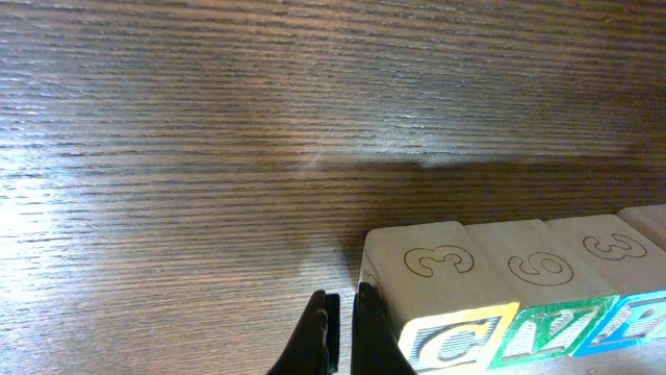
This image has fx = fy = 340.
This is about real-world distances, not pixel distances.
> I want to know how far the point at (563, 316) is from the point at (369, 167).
Approx. 6.4 centimeters
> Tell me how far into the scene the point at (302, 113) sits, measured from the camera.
Approx. 7.4 centimeters
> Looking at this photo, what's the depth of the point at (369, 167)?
Approx. 8.6 centimeters
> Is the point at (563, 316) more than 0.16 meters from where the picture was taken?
No
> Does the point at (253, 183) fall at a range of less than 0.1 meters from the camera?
Yes
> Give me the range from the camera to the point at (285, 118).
Approx. 7.4 centimeters
